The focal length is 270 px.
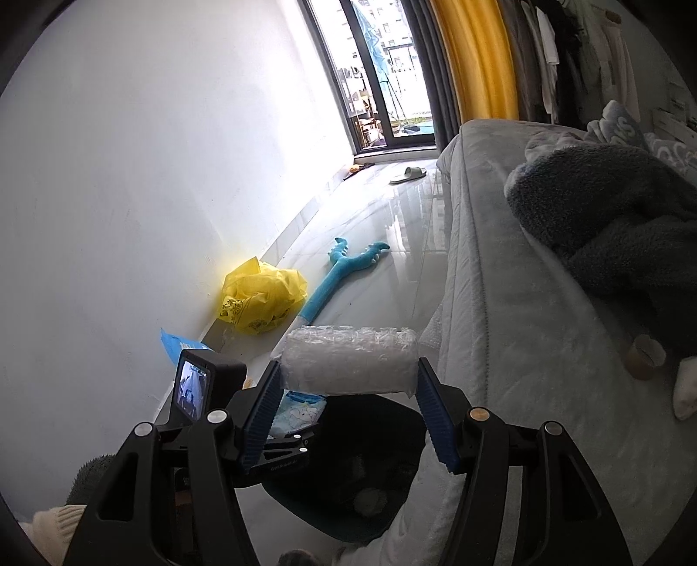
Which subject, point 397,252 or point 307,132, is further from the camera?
point 307,132

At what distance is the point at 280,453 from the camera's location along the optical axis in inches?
7.70

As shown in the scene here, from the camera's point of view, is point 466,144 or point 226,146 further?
point 226,146

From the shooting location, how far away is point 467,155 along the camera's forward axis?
599 mm

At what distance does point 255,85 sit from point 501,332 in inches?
58.27

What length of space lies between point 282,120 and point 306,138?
255 mm

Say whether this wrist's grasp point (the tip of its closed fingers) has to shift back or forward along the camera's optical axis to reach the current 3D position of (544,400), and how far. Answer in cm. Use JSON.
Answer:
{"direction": "forward", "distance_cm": 3.0}

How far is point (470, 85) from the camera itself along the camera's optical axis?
46.41 inches

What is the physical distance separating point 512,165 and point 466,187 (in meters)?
0.127

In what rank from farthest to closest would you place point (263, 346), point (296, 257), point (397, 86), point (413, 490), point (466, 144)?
point (397, 86) → point (296, 257) → point (263, 346) → point (466, 144) → point (413, 490)

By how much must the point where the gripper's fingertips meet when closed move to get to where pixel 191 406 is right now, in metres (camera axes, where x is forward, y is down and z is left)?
(0.044, 0.053, 0.126)

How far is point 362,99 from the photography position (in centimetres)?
182.2

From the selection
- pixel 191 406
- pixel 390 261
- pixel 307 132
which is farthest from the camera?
pixel 307 132

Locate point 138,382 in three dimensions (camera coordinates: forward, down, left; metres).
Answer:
(0.648, 0.294, 0.695)

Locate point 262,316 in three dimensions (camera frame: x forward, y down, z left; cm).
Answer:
(91.6, 8.2, 30.6)

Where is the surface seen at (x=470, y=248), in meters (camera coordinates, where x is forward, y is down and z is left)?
(0.343, -0.063, -0.171)

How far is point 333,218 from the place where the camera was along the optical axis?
1466 mm

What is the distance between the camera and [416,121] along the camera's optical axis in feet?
6.053

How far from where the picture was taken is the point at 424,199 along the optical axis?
1.345 meters

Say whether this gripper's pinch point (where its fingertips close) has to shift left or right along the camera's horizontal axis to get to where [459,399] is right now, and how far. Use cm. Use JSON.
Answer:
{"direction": "right", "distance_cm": 3.8}

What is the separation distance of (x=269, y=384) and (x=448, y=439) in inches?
2.72

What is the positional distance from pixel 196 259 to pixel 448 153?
1143 mm

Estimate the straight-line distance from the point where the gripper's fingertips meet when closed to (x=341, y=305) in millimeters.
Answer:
833

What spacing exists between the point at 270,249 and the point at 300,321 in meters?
0.510

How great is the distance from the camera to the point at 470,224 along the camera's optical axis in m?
0.384

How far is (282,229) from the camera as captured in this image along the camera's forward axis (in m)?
1.325

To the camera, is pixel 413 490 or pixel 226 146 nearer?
pixel 413 490
